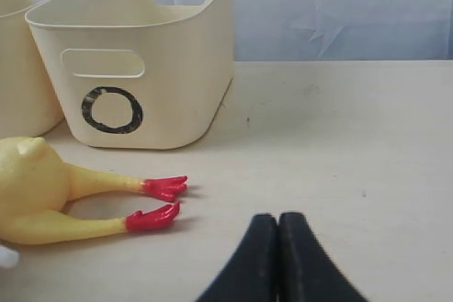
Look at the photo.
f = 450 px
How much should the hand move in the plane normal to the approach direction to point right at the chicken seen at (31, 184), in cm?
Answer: left by 19.3 centimetres / down by 10.0 centimetres
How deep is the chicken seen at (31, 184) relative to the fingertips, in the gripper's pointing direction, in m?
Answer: 0.225 metres
